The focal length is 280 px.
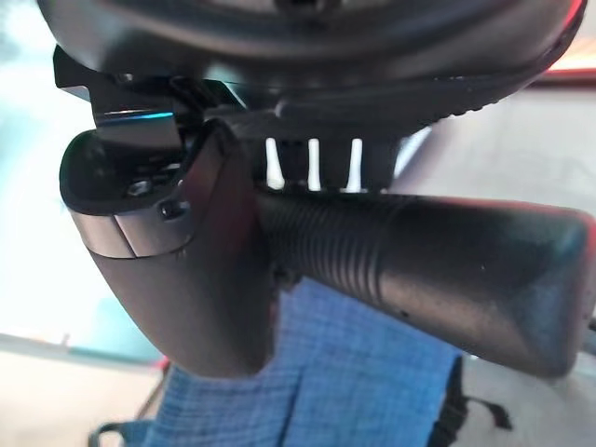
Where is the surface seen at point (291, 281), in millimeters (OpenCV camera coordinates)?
(-2, 18, 105)

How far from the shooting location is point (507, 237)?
0.059 metres

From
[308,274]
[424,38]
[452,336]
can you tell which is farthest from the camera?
[308,274]

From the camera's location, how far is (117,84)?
0.179 feet

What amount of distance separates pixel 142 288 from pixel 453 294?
2.79 inches

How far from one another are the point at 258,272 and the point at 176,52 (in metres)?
0.060

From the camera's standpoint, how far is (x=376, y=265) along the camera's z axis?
74 millimetres

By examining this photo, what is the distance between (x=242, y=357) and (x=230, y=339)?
0.038 ft

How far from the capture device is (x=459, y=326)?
6.3 cm

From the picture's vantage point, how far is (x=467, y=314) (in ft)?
0.199

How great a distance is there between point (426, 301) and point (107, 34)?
80 mm

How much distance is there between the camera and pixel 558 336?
5.2cm

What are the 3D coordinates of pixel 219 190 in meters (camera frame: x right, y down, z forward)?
(-0.018, -0.010, 0.065)

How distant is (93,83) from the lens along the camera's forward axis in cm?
5.5

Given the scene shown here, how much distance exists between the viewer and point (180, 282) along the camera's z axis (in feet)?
0.217

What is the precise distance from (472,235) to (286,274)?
0.060 m

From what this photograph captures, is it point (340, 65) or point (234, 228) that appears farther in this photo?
point (234, 228)

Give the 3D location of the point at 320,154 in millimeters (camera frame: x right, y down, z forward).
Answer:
(9, -32, 113)

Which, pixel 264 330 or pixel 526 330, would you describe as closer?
pixel 526 330

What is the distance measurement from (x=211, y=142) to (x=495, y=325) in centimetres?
7.2

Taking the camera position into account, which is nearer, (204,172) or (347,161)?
(204,172)

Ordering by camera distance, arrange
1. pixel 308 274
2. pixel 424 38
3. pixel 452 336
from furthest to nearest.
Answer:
pixel 308 274
pixel 452 336
pixel 424 38

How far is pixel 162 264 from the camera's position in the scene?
62mm
